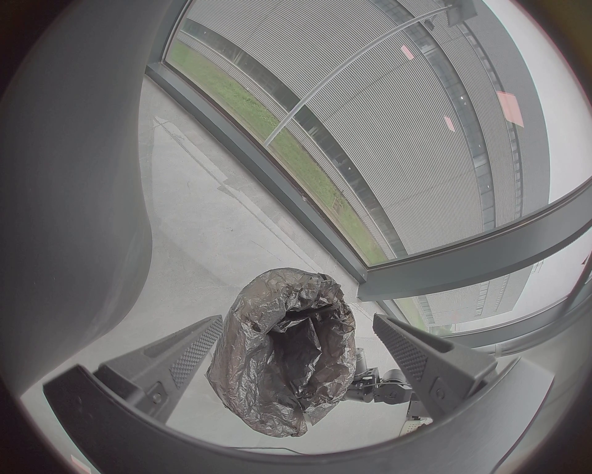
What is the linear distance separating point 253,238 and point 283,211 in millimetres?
171

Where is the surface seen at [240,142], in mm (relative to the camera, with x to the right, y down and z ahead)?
(-188, -327, 479)

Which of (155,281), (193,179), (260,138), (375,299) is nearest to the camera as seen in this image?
(155,281)

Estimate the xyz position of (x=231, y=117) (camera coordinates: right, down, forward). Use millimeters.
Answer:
(-233, -437, 466)

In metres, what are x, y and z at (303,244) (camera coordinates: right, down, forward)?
(0.026, 0.023, 0.598)

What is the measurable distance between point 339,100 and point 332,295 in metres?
0.52

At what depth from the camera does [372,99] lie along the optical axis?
0.33 metres

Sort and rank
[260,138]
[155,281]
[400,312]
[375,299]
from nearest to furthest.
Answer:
[155,281] → [260,138] → [375,299] → [400,312]

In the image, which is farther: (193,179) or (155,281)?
(193,179)

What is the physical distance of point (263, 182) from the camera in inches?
21.14

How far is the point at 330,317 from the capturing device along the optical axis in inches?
10.78

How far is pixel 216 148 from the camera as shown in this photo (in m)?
0.46

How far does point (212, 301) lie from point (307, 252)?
1.201 feet

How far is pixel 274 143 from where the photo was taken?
53.2 cm

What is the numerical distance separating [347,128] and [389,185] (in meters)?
0.25

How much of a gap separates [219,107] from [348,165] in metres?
0.52

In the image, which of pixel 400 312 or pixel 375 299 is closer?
pixel 375 299

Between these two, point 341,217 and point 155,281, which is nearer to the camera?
point 155,281

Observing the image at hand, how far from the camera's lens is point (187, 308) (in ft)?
0.98

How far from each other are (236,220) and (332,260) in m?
0.44

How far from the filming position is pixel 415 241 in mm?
608

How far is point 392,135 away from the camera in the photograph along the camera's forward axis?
1.265 feet

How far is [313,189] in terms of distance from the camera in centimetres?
60.8
